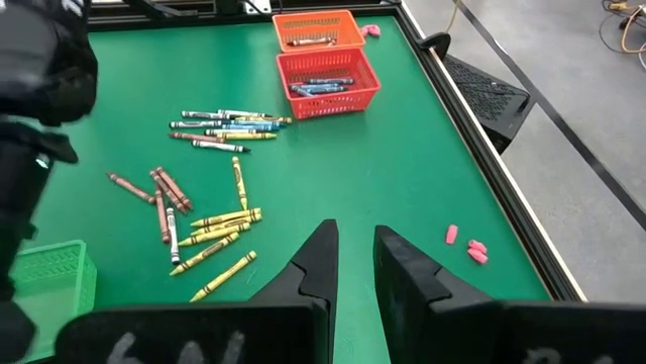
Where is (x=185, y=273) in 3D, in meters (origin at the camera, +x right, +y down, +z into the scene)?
(-0.174, 0.117, 0.395)

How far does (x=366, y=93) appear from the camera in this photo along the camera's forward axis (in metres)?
0.54

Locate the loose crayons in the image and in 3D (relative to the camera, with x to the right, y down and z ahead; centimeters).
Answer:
(241,184), at (-12.4, 1.1, 46.8)

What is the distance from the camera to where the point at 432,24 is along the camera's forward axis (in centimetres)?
250.9

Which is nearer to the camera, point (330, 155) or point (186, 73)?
point (330, 155)

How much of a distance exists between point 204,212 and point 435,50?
0.56 meters

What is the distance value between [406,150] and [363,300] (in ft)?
0.83

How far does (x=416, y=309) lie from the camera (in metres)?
0.07

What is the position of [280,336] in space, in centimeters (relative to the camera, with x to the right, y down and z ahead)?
(-0.5, 1.8, 3.6)

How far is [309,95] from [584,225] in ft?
5.21

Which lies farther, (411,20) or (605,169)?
(605,169)

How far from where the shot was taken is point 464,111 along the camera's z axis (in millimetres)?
569

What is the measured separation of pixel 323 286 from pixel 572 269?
1.72 m

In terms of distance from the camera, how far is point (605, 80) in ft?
7.22

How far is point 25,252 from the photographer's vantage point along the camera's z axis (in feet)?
1.11

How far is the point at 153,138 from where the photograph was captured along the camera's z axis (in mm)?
515

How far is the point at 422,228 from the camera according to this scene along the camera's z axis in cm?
45.0

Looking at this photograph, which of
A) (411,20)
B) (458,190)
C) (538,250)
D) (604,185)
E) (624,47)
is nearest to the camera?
(538,250)
